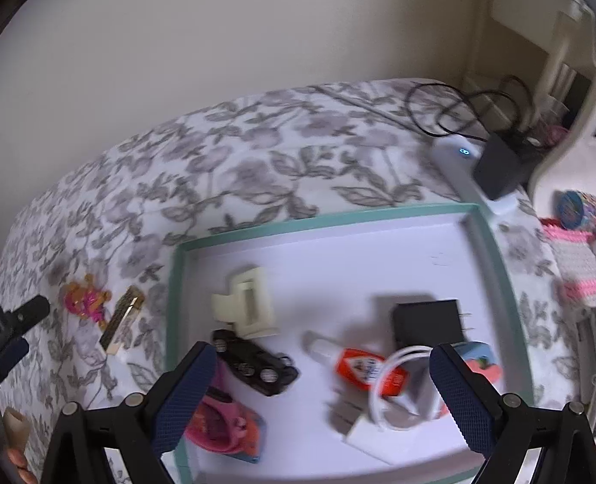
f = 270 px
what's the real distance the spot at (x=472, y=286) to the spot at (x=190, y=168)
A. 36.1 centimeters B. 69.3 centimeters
A
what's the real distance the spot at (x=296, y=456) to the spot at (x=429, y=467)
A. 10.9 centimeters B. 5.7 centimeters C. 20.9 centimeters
A
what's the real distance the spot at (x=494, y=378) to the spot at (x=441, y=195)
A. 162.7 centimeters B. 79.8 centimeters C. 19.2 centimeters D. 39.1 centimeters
C
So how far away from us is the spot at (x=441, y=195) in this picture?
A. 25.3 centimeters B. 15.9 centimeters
A
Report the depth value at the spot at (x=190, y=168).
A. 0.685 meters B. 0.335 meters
B
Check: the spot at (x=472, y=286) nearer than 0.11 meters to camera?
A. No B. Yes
A
